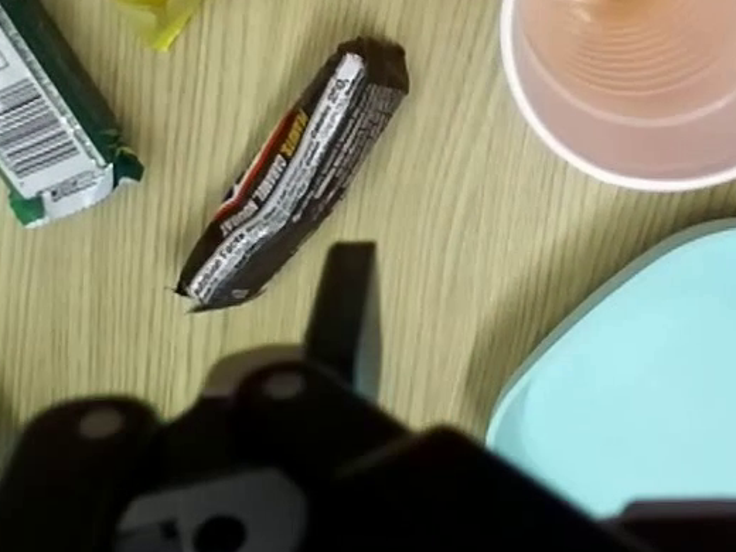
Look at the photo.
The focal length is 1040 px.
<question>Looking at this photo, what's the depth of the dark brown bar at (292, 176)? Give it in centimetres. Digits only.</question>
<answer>36.4</answer>
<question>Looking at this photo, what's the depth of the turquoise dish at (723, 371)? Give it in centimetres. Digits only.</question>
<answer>44.4</answer>
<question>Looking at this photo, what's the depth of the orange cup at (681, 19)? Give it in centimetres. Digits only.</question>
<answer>33.2</answer>
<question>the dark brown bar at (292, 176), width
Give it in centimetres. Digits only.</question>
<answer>3.5</answer>
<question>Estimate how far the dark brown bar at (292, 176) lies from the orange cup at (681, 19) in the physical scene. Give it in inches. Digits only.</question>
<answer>5.6</answer>
